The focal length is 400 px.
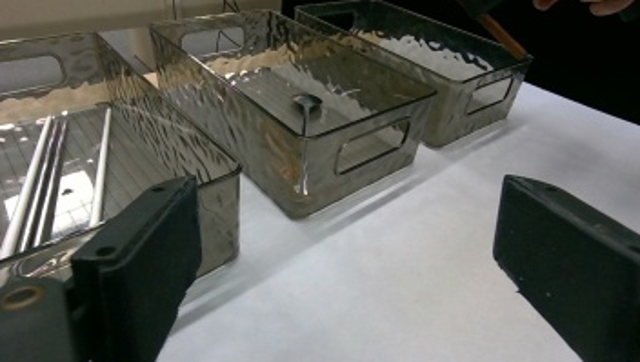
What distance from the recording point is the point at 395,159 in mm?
352

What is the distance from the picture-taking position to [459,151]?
1.344ft

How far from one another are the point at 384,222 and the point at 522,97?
35.5cm

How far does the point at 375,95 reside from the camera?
1.294ft

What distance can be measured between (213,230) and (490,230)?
0.718ft

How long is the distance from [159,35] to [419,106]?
0.261 m

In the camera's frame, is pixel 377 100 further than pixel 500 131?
No

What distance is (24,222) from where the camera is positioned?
26.9 cm

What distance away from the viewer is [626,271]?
0.065 m

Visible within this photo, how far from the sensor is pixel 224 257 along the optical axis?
0.259m

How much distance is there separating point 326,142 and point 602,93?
72.0cm

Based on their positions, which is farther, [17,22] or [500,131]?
[17,22]

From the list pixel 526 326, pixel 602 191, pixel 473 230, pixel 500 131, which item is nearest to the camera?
pixel 526 326

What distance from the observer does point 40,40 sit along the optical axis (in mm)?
340

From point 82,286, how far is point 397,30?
584 millimetres

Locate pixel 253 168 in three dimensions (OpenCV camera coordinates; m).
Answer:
(-0.054, -0.011, 0.323)

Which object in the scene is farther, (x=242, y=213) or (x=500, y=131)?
(x=500, y=131)

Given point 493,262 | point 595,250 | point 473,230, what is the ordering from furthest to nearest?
point 473,230
point 493,262
point 595,250

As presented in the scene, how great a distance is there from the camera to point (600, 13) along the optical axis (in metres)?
0.352

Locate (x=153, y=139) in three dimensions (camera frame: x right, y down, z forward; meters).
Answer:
(-0.142, -0.036, 0.334)

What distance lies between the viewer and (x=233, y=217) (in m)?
0.243

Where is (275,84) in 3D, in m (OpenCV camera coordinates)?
(-0.055, -0.120, 0.487)

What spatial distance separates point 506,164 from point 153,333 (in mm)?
397
